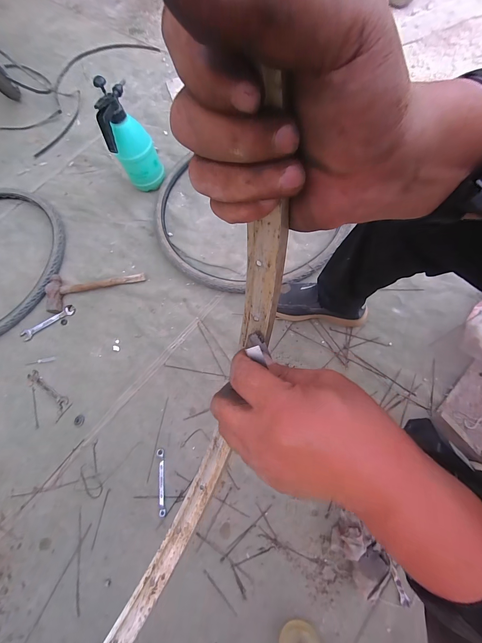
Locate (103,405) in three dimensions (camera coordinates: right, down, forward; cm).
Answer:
(-36.1, 22.0, 69.5)

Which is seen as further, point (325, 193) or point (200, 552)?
point (200, 552)

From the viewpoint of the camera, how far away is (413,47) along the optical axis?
3.227ft

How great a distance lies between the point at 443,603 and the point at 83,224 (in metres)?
1.12

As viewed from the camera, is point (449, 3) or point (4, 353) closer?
point (4, 353)

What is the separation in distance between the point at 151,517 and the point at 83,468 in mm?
205

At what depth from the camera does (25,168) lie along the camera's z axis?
1038 mm

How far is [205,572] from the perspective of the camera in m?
0.55

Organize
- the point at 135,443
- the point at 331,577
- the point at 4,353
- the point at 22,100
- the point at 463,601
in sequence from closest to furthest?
the point at 463,601 < the point at 331,577 < the point at 135,443 < the point at 4,353 < the point at 22,100

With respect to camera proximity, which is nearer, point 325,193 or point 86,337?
point 325,193

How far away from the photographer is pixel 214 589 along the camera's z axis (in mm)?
547

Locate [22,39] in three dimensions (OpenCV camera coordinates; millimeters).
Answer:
(-1141, -1476, 1389)

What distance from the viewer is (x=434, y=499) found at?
0.14 m

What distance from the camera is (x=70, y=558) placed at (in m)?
0.58

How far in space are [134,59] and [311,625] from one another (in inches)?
81.64

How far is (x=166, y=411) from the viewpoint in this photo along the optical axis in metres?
0.68

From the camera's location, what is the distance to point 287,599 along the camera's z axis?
0.53 metres

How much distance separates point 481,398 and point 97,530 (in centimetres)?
91.4

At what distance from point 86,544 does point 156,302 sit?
590 millimetres

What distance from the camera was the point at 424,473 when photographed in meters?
0.15

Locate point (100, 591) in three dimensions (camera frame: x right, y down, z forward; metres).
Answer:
(-0.290, 0.557, 0.547)

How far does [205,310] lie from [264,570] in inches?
23.92

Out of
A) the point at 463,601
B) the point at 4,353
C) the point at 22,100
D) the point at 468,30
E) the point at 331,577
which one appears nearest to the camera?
the point at 463,601
